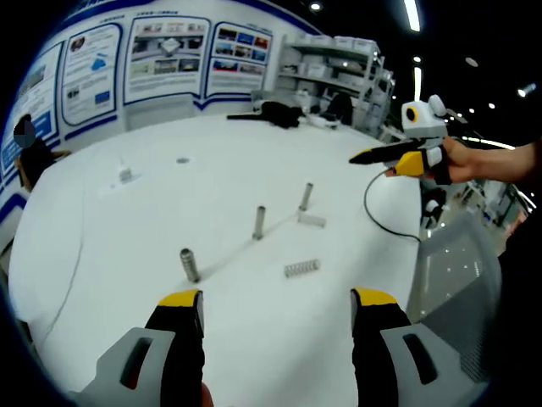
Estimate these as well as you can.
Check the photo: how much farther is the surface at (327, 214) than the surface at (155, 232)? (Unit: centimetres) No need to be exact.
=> 11 centimetres
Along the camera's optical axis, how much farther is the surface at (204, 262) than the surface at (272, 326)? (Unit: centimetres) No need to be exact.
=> 5 centimetres
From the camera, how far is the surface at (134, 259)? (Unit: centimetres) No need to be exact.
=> 20 centimetres
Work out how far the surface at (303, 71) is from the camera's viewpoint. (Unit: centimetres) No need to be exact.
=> 217 centimetres
